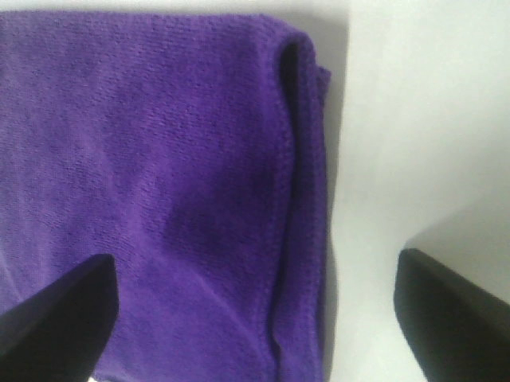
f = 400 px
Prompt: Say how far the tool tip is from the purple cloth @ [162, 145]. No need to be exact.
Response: Estimated at 0.05 metres.

